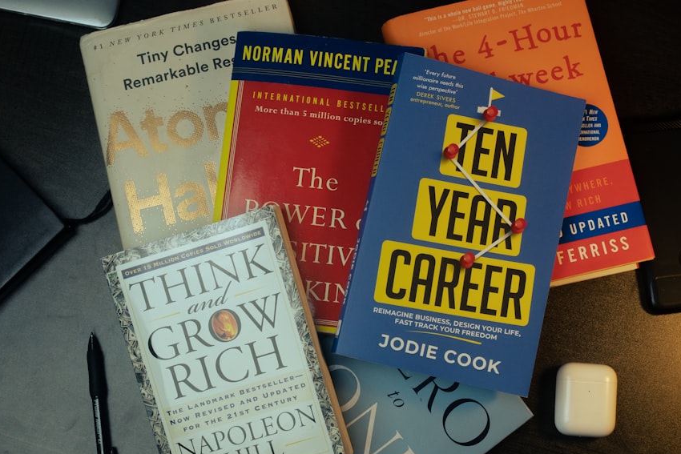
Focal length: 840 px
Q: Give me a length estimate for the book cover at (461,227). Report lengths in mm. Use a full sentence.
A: The length of the book cover at (461,227) is about 213 millimeters.
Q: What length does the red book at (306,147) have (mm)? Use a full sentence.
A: Based on the photo, the length of the red book at (306,147) is estimated at 214 millimeters.
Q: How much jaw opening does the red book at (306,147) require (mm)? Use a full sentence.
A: The red book at (306,147) measures 111 millimeters across.
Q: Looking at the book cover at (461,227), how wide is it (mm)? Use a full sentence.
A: Width-wise, the book cover at (461,227) comes in at 135 millimeters.
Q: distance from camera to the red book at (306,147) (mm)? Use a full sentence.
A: As far as I can tell, the red book at (306,147) is 619 millimeters from the camera.
